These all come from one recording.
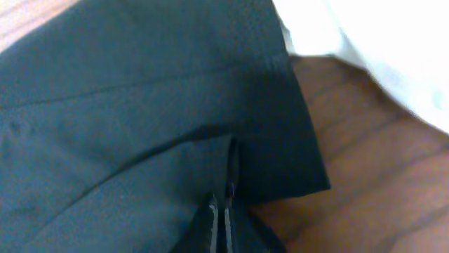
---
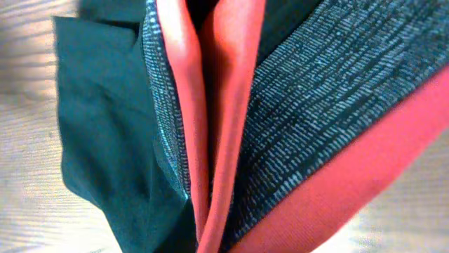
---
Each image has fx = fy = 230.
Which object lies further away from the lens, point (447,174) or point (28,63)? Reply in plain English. Point (28,63) is farther.
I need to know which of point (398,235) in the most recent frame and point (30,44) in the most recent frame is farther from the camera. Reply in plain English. Farther: point (30,44) in the most recent frame
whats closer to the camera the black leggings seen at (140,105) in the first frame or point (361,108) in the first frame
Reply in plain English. It's point (361,108) in the first frame.
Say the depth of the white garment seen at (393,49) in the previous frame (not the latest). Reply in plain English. It's 7.6 cm away.
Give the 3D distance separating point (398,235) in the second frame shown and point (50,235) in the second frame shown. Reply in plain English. I'd say 38.7 cm.
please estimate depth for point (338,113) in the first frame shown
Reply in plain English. Its depth is about 9.4 cm.
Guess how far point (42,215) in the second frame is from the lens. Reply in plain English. Estimated at 28.7 cm.
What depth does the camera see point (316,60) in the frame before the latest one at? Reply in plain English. Close to 9.8 cm.
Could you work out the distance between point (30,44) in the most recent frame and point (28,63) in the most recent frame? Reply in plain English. 2.0 cm
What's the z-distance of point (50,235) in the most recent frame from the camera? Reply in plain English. It's 29.2 cm away.
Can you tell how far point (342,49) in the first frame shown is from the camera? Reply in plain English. It's roughly 9.1 cm from the lens.
